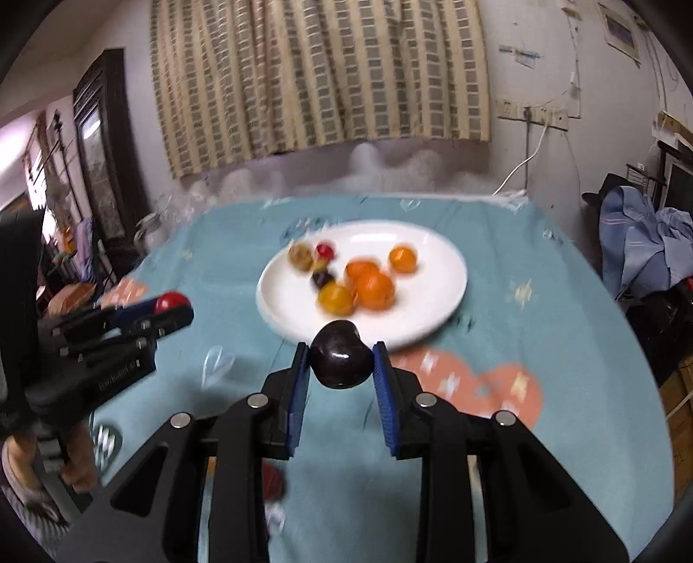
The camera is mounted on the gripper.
The dark plum located at (341, 358) is at a depth of 12 centimeters.
Depth-wise, of pixel (273, 312) and pixel (468, 161), the nearer is pixel (273, 312).
In the comparison between pixel (430, 341) and pixel (360, 487), the closer to the camera is pixel (360, 487).
The picture puts pixel (277, 67) at a depth of 70 centimeters.
Looking at pixel (212, 171) and pixel (421, 410), what sits nearer the lens is pixel (421, 410).
